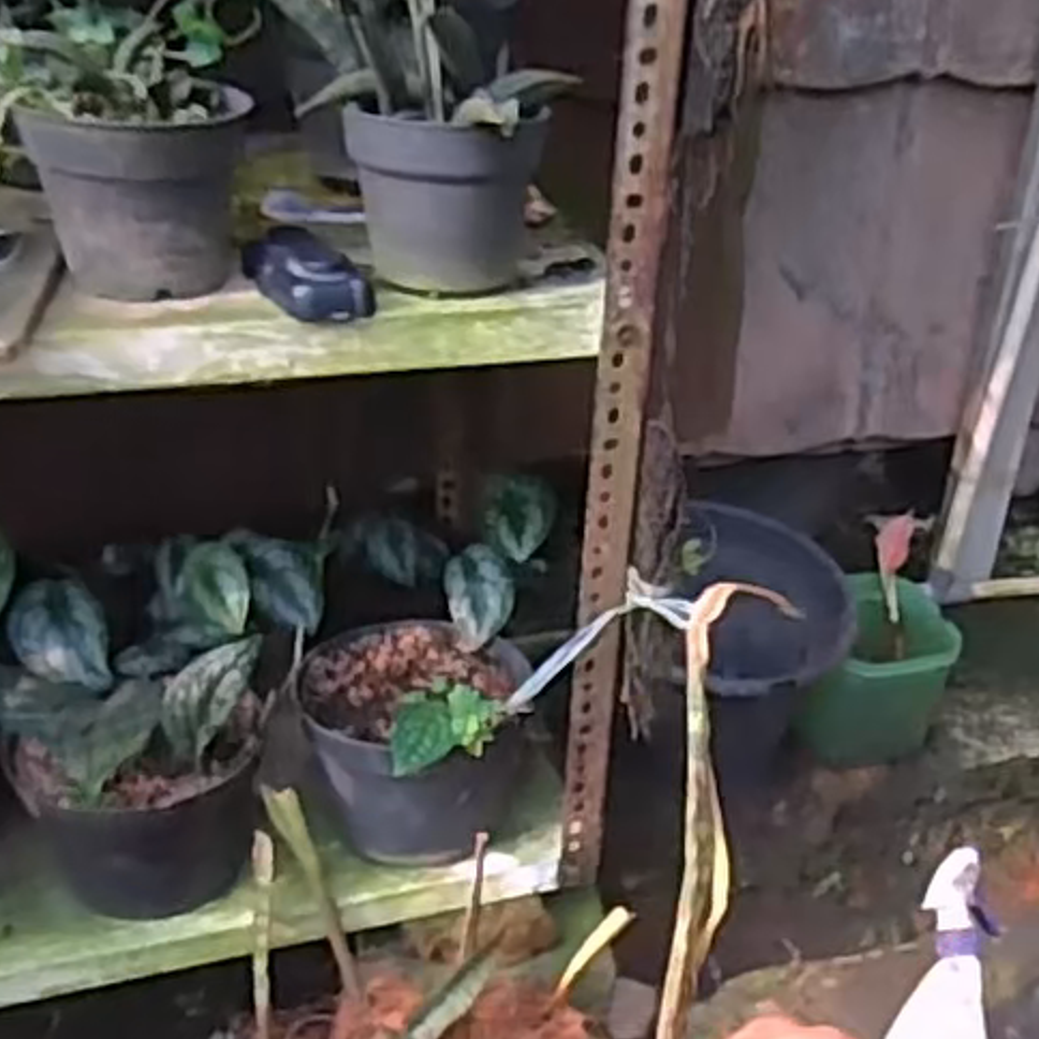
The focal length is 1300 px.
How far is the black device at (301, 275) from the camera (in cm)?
75.6
